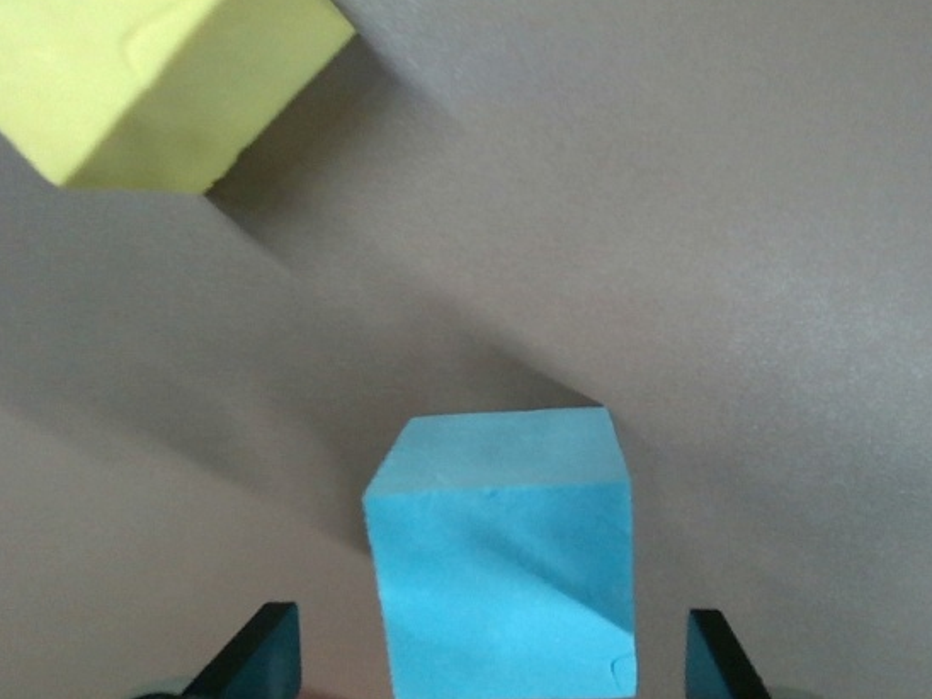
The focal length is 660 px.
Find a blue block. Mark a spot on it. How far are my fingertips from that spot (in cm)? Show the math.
Where the fingertips would meet: pixel (494, 642), depth ≈ 16.4 cm
Blue block: pixel (499, 514), depth ≈ 15.0 cm
Forward = object depth - fingertip depth = 15.0 - 16.4 = -1.4 cm
Right of the fingertips ≈ 0.2 cm
Down from the fingertips ≈ -3.5 cm
Total distance = √(forward² + right² + down²) = √((-1.4)² + 0.2² + (-3.5)²) = 3.8 cm
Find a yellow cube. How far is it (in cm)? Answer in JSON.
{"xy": [128, 80], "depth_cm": 12.6}
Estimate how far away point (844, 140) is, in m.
0.181
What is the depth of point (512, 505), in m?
0.150
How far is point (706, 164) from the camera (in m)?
0.183
